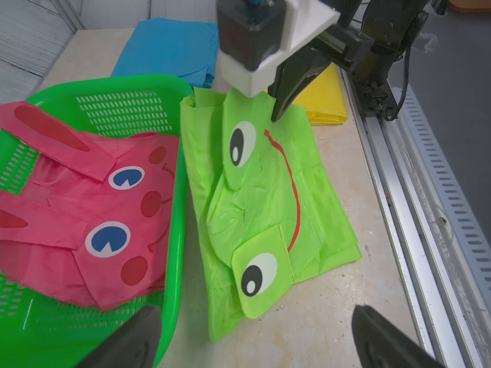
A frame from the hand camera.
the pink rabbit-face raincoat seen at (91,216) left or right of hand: Left.
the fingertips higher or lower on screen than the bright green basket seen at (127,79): Lower.
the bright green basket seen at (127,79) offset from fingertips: Left by 19 cm / up by 9 cm / forward by 29 cm.
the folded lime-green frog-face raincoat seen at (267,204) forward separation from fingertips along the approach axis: 13 cm.
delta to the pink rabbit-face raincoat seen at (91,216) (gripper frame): Left by 22 cm / down by 6 cm / forward by 17 cm.
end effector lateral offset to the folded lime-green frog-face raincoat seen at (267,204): Right by 2 cm.
